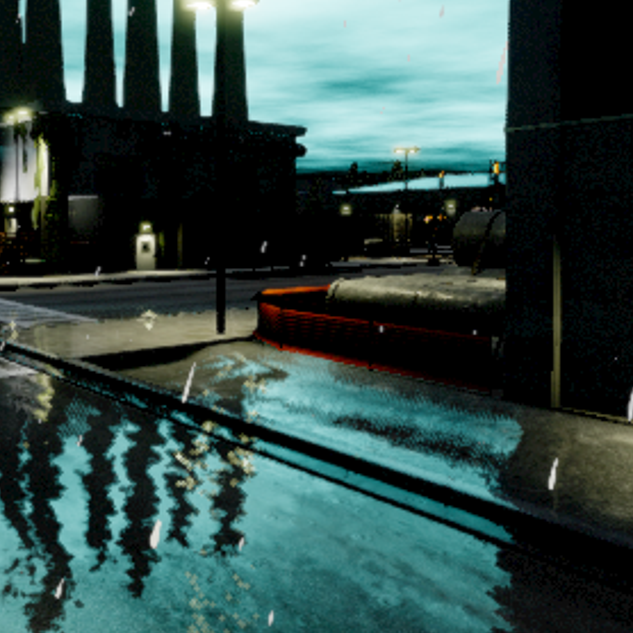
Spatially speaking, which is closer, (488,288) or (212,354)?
(488,288)

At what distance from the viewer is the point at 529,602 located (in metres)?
7.46

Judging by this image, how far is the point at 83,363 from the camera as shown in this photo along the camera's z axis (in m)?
16.1

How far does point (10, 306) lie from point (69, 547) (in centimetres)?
2377

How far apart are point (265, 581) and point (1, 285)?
3272 cm

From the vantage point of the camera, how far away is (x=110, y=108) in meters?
43.2

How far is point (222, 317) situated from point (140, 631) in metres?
15.0

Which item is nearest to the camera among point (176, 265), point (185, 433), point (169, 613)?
point (169, 613)

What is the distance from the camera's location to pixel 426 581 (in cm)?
769

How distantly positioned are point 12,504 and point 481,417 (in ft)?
27.0

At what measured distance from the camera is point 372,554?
8.18 m

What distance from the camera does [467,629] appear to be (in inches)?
271

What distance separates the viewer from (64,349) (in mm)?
17910

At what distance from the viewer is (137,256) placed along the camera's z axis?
47.3 metres

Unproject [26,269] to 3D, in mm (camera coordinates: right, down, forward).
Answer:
(-17415, -2776, 41040)

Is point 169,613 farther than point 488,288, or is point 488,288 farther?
point 488,288

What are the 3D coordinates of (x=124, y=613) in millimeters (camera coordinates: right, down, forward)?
(-1767, 2635, 6588)

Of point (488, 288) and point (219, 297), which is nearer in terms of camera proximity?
point (488, 288)

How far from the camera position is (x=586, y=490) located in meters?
11.2

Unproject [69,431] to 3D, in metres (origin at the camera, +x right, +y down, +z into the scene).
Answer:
(-4.19, 1.91, 11.89)

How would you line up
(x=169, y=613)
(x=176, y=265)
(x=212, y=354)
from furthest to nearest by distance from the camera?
(x=176, y=265), (x=212, y=354), (x=169, y=613)

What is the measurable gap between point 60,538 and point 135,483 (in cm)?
184

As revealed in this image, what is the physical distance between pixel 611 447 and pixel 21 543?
8.70 m
